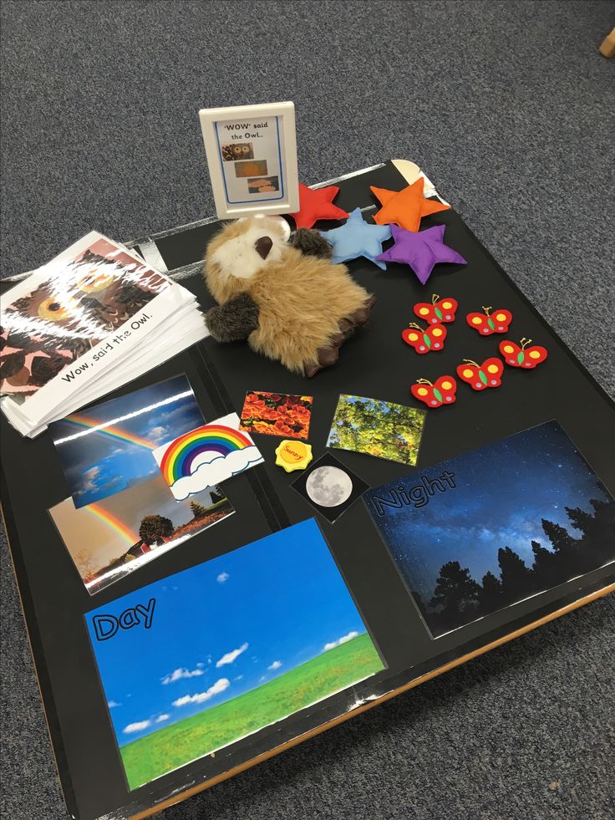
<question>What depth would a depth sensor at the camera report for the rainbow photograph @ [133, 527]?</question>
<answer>1005 millimetres</answer>
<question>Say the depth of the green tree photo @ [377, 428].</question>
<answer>1061 millimetres</answer>
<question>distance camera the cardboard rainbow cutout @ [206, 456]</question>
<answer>1047 millimetres</answer>
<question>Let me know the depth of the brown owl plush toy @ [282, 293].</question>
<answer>1074 millimetres</answer>
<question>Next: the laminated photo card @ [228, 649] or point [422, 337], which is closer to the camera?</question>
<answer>The laminated photo card @ [228, 649]</answer>
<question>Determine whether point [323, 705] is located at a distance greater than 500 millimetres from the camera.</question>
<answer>Yes</answer>
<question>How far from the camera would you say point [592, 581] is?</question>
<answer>977 millimetres</answer>
